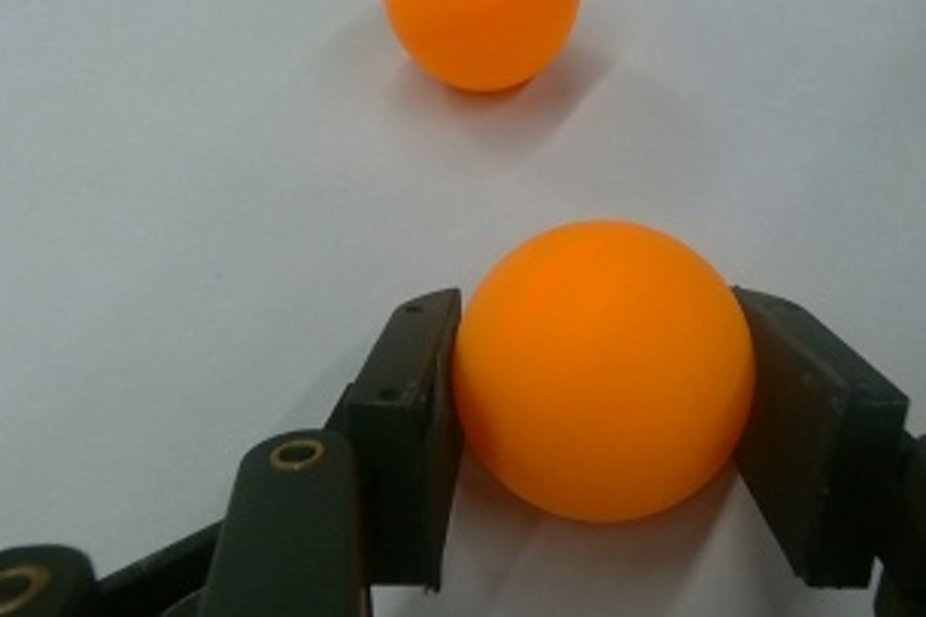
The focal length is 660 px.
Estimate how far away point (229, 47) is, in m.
0.155
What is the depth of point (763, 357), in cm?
8.6
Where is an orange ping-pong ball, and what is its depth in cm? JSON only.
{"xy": [602, 344], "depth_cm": 7.7}
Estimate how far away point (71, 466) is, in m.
0.106
